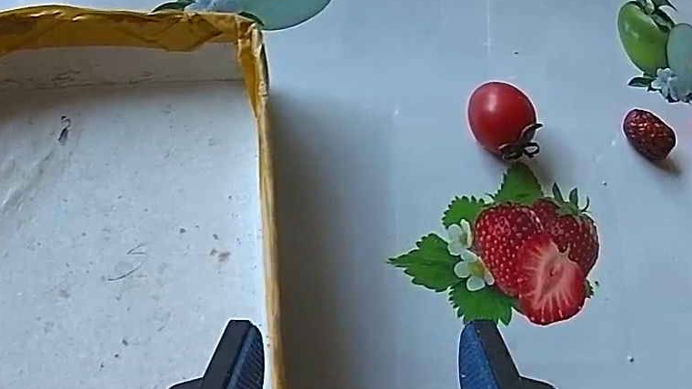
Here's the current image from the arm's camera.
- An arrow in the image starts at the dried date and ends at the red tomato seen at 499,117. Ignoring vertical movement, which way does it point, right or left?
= left
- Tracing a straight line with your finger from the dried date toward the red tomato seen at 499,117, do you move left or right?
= left
